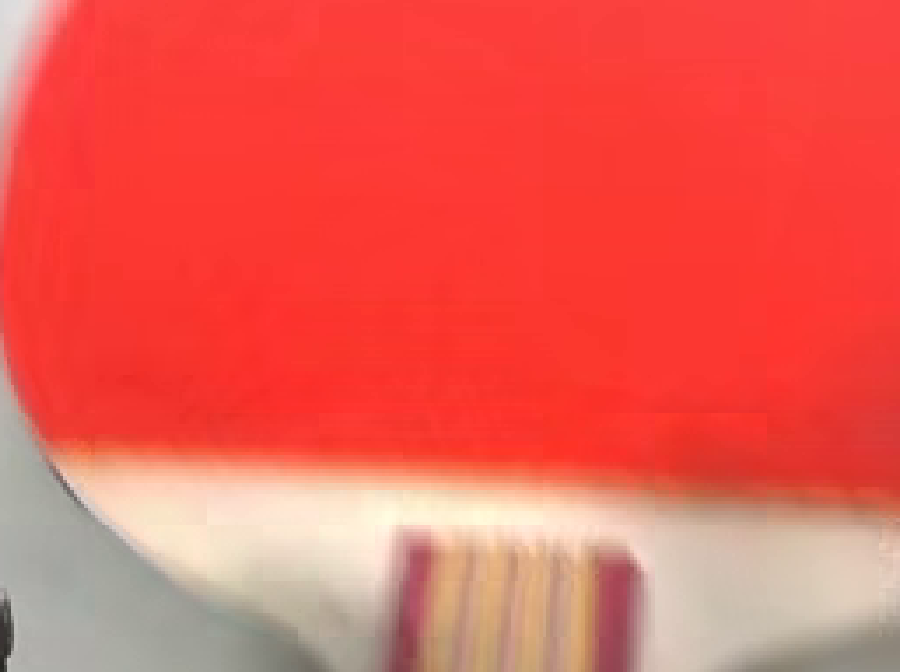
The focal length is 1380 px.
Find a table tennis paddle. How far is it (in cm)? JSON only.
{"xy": [593, 260], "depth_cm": 16.4}
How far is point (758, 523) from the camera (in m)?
0.146
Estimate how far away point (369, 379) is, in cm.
16.0
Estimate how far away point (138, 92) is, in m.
0.181
